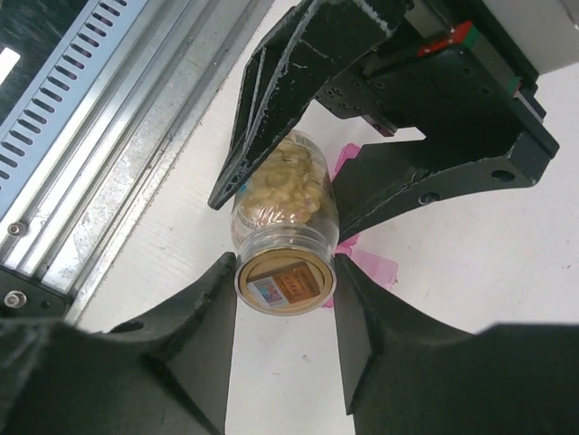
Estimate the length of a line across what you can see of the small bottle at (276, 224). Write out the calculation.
Actual size ≈ 4.8 cm
Edge pixels: (230, 228), (338, 219)
Size in the image = √((338 − 230)² + (228 − 219)²) = 108 px
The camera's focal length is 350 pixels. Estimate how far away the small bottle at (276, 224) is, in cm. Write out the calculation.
Depth = focal length × actual size ÷ size in the image = 350 × 4.8 ÷ 108 = 15.6 cm
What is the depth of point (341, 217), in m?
0.176
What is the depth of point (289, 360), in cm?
31.6
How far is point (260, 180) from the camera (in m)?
0.159
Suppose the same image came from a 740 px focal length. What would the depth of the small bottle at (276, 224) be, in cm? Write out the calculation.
Depth = focal length × actual size ÷ size in the image = 740 × 4.8 ÷ 108 = 32.9 cm
